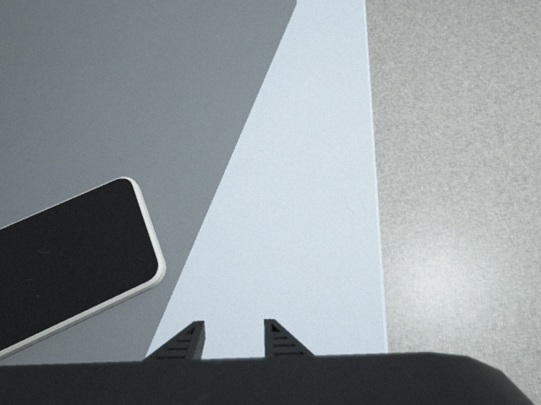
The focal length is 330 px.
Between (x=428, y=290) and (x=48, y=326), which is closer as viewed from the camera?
(x=48, y=326)

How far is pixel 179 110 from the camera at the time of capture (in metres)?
0.24

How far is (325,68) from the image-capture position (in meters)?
0.25

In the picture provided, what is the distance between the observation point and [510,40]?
1.14 m

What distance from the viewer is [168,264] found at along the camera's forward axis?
194 mm

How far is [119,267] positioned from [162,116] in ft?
0.37

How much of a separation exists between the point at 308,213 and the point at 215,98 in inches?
4.44

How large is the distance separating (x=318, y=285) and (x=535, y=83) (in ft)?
4.20

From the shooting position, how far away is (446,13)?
47.92 inches

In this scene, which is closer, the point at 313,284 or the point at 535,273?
the point at 313,284

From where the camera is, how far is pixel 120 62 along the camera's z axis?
26.6 cm

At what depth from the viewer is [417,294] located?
828mm

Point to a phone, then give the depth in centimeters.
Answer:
(75, 262), 19.0 centimeters

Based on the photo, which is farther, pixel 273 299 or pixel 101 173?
pixel 101 173

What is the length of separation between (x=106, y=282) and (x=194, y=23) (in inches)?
8.61

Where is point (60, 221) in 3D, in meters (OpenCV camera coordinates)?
(-0.128, 0.012, 0.202)

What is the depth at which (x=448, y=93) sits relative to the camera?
107.2cm

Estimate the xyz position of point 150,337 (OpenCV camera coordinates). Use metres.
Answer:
(-0.065, 0.073, 0.179)
